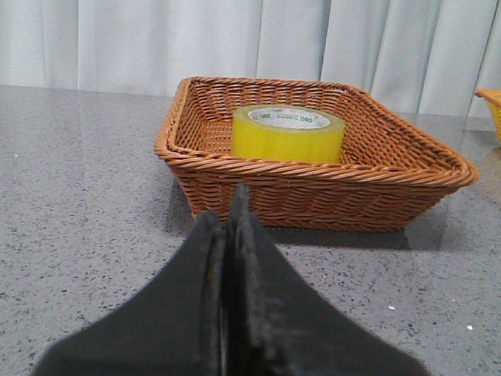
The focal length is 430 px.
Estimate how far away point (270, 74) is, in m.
0.77
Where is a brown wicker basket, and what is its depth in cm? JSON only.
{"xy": [213, 124], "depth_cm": 59.2}
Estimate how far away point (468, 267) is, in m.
0.32
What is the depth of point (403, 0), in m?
0.74
